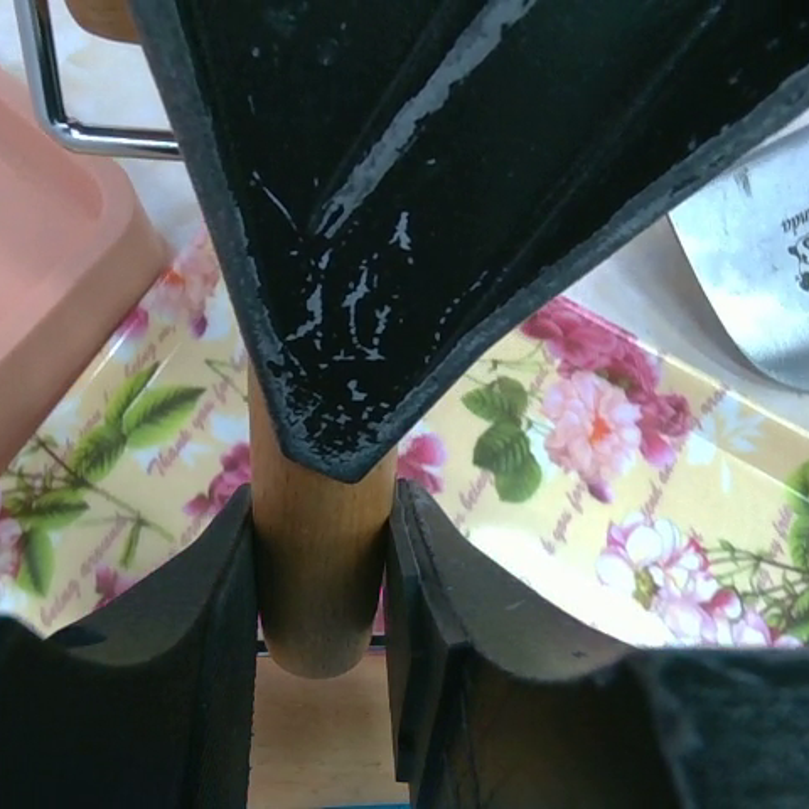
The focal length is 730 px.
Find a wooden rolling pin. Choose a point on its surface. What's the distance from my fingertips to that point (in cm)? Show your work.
Where the fingertips would meet: pixel (333, 499), depth ≈ 14.9 cm
Wooden rolling pin: pixel (319, 518), depth ≈ 10.9 cm
Ahead = object depth - fingertip depth = 10.9 - 14.9 = -4.0 cm
Right of the fingertips ≈ -0.2 cm
Down from the fingertips ≈ -0.2 cm
Total distance = √(ahead² + right² + down²) = √((-4.0)² + (-0.2)² + (-0.2)²) = 4.0 cm
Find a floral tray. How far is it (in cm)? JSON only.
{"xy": [681, 518], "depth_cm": 20.1}
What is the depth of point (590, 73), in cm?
6.5
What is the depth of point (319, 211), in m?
0.074
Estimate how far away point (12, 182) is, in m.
0.220
